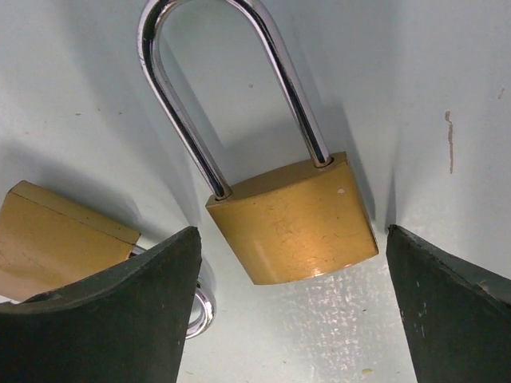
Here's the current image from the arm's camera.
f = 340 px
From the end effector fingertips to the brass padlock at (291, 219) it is 3 centimetres.
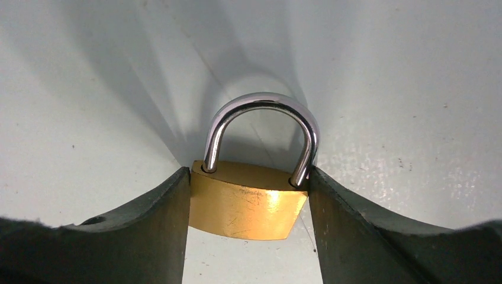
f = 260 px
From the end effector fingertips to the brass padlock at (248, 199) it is 2 centimetres.
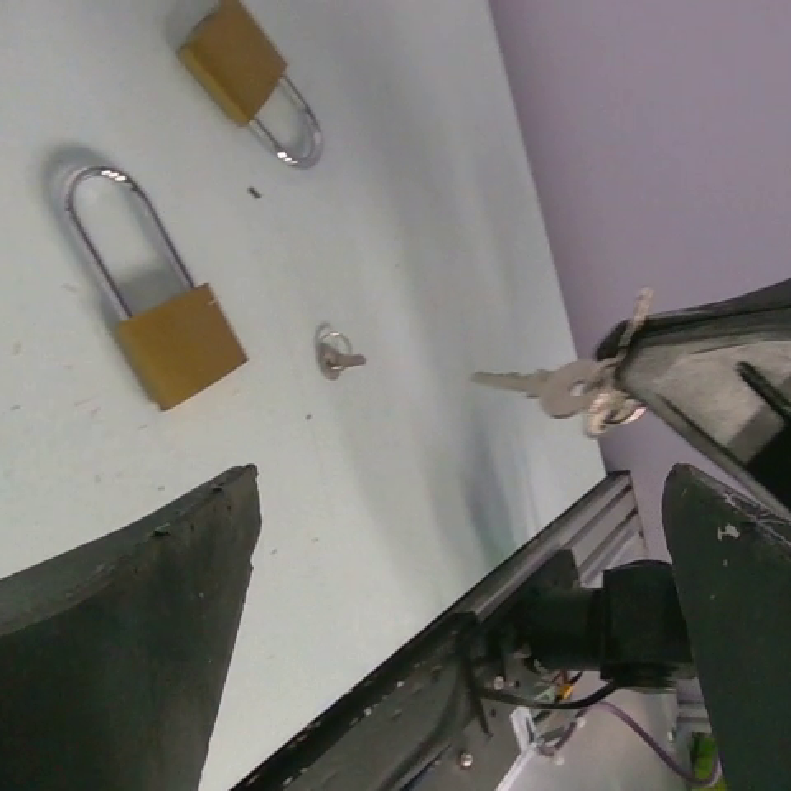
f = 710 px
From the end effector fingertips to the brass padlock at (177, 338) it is 24 centimetres.
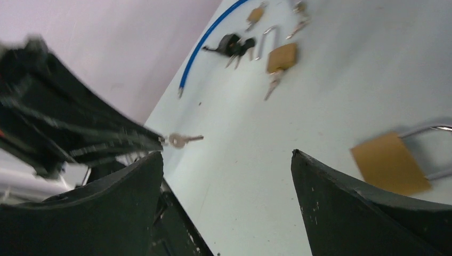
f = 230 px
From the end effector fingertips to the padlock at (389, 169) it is 19 centimetres.
